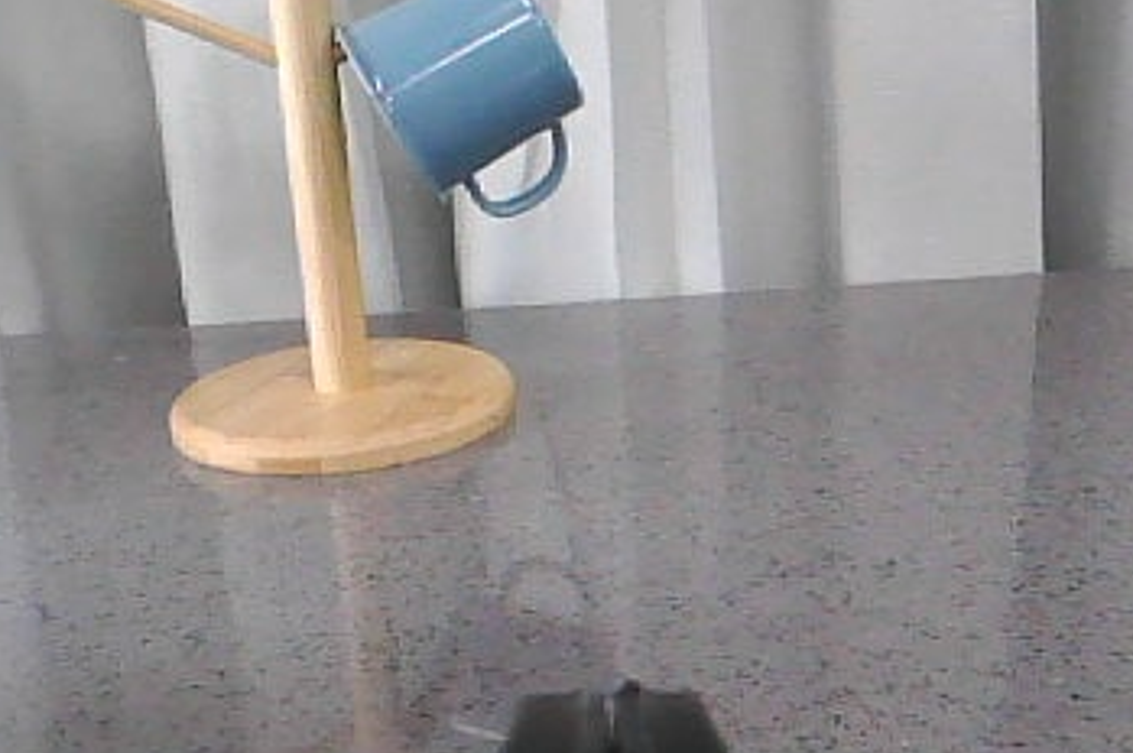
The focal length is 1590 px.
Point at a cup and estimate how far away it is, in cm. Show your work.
Location: (459, 63)
Edge pixels: (397, 138), (560, 51)
Apparent size = √((560 − 397)² + (138 − 51)²) = 185 px
Physical size ≈ 6.6 cm
Depth = focal length × physical size / apparent size = 1590 × 6.6 / 185 = 56.7 cm
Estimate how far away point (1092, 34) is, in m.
0.73
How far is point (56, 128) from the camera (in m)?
0.76
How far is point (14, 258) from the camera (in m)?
0.76
